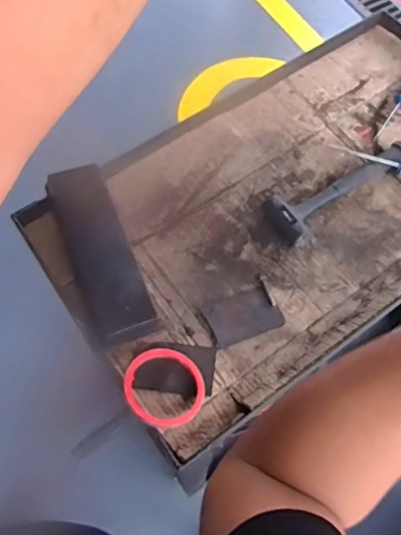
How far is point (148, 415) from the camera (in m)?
0.723
